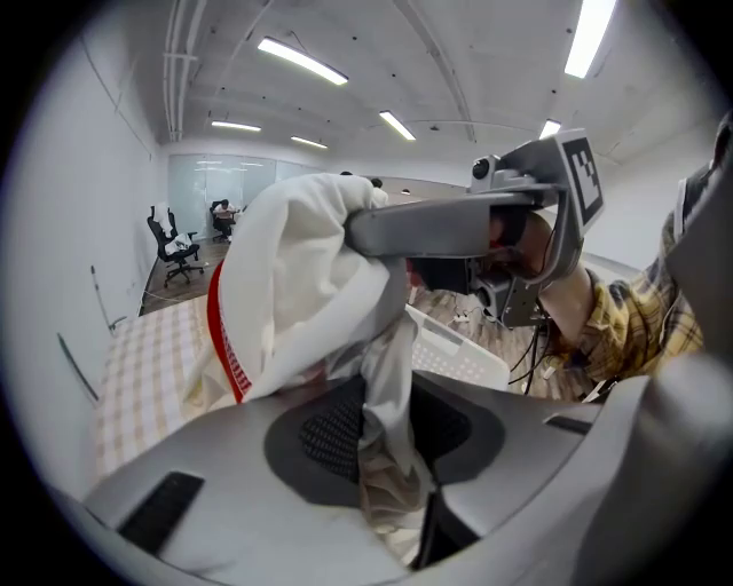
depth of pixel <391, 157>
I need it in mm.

3975 mm

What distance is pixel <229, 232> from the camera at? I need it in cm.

323.6 cm

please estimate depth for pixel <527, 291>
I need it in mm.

110 mm

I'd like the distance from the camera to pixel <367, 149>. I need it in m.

4.098 m

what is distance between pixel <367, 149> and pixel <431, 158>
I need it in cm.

185.7 cm

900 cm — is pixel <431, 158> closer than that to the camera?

Yes

